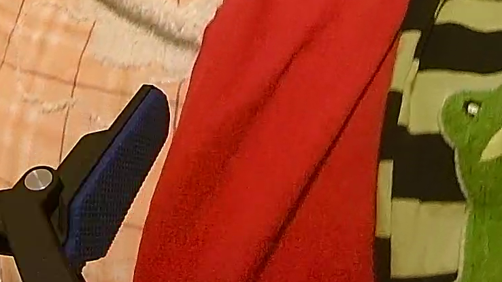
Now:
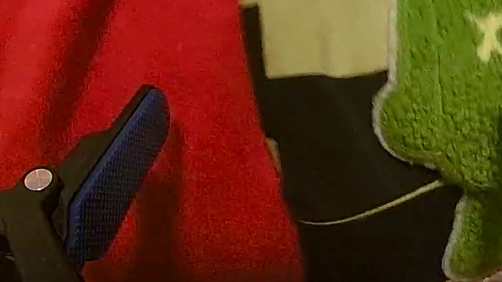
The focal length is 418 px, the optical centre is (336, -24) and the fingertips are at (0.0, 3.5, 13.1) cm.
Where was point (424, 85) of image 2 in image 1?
[477, 280]
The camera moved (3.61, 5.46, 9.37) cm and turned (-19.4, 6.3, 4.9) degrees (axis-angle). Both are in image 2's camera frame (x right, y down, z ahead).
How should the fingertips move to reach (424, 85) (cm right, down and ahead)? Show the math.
Match in image 1: (477, 280)
Lens distortion: too large to triangulate
Depth: about 12.1 cm
Right of the camera: about 2.6 cm
Down from the camera: about 3.3 cm
Offset = (right, down, depth) - fingertips = (2.6, 3.3, 12.1) - (0.0, 3.5, 13.1) = (2.6, -0.2, -1.0) cm
Between the fingers? maybe
